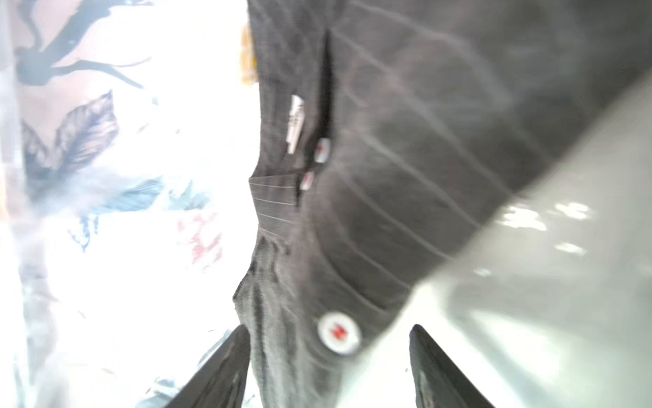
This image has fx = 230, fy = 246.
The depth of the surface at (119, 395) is 56 cm.
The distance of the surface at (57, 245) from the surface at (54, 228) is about 3 cm.
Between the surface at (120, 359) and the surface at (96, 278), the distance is 19 cm.
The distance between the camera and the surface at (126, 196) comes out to 52 cm.
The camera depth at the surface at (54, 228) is 47 cm.
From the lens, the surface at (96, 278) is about 51 cm away.
